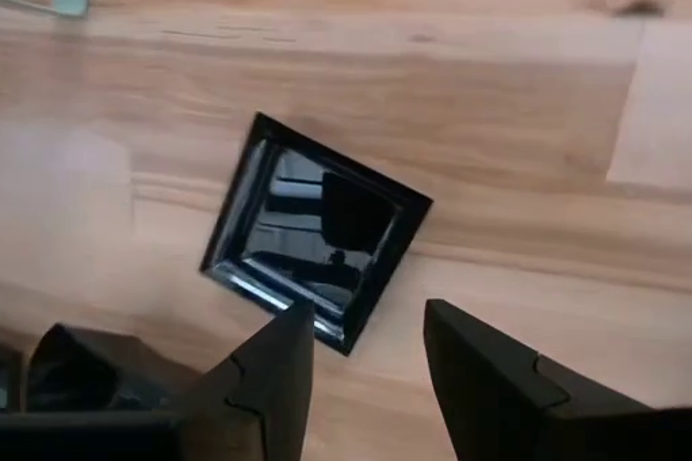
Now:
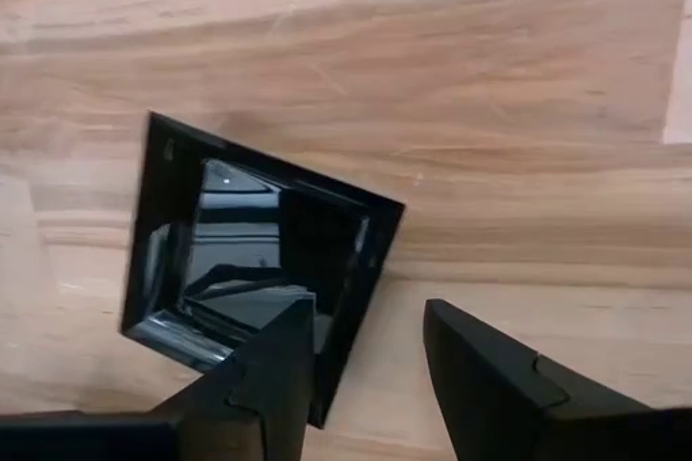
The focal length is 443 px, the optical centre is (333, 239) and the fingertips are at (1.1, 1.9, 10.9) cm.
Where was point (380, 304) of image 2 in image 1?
[399, 271]
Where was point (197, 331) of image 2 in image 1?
[253, 278]
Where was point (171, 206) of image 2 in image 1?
[253, 182]
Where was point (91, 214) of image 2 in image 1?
[176, 179]
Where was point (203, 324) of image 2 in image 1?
[259, 273]
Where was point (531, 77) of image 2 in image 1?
[523, 124]
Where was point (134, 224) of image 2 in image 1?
[226, 192]
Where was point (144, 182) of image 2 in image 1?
[241, 162]
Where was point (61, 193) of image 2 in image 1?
[154, 159]
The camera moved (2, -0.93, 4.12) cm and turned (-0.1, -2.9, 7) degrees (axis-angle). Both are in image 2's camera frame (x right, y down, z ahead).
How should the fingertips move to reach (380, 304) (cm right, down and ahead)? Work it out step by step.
In image 1: (399, 271)
Lens distortion: small
Without the rotation = (399, 271) rotated by (0.1, 2.9, -7) degrees = (425, 261)
Parallax in x = 425 - 380 = 45 px
Pixels from centre = 425 - 333 = 92 px
Depth = (focal length * move right - pixels from centre * move ahead) / parallax = (443 * 2 - 92 * 4.12) / 45 = (886 - 379.04) / 45 = 506.96 / 45 = 11.3 cm
Right of the camera = (x - centre x) * depth / focal length = (380 - 333) * 11.3 / 443 = 1.2 cm
Down from the camera = (y - centre y) * depth / focal length = (304 - 239) * 11.3 / 443 = 1.7 cm
Offset = (right, down, depth) - fingertips = (1.2, 1.7, 11.3) - (1.1, 1.9, 10.9) = (0.1, -0.2, 0.4) cm
Between the fingers? yes
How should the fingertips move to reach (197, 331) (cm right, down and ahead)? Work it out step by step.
In image 1: (253, 278)
Lens distortion: small
Without the rotation = (253, 278) rotated by (0.1, 2.9, -7) degrees = (281, 285)
Parallax in x = 281 - 197 = 84 px
Pixels from centre = 281 - 333 = -52 px
Depth = (focal length * move right - pixels from centre * move ahead) / parallax = (443 * 2 - (-52) * 4.12) / 84 = (886 - (-214.24)) / 84 = 1100.24 / 84 = 13.1 cm
Right of the camera = (x - centre x) * depth / focal length = (197 - 333) * 13.1 / 443 = -4.0 cm
Down from the camera = (y - centre y) * depth / focal length = (331 - 239) * 13.1 / 443 = 2.7 cm
Offset = (right, down, depth) - fingertips = (-4.0, 2.7, 13.1) - (1.1, 1.9, 10.9) = (-5.1, 0.8, 2.2) cm
Between the fingers? no
